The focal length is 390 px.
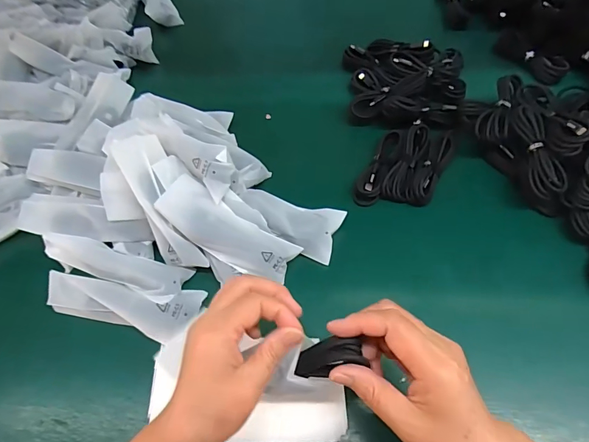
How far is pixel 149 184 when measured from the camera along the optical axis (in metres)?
0.399

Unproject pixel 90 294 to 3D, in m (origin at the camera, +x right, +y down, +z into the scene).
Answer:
(-0.206, 0.074, 0.390)

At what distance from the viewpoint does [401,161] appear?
472mm

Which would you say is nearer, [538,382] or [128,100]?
[538,382]

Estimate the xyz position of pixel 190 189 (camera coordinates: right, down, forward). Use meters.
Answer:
(-0.111, -0.033, 0.411)

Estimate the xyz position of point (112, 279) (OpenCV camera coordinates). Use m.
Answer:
(-0.195, 0.062, 0.414)

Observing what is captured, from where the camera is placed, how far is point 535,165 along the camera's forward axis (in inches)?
16.70

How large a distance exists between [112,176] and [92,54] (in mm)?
267

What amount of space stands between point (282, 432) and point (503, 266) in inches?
11.62

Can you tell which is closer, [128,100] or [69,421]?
[69,421]

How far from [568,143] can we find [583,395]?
247mm

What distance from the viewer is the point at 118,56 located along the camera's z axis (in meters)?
0.592

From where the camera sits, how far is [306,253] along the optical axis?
16.94 inches

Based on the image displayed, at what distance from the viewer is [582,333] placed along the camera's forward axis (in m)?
0.377

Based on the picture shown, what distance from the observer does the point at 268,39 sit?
0.684 metres

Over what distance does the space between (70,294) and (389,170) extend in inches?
14.87

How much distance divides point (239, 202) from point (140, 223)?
113 millimetres

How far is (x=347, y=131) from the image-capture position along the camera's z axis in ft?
1.769

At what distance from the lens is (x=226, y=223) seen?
40.2 centimetres

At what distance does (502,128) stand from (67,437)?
1.822ft

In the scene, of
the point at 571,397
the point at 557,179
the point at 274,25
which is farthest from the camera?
the point at 274,25

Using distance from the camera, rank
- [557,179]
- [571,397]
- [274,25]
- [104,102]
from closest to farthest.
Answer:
1. [571,397]
2. [557,179]
3. [104,102]
4. [274,25]

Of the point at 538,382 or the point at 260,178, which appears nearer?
the point at 538,382
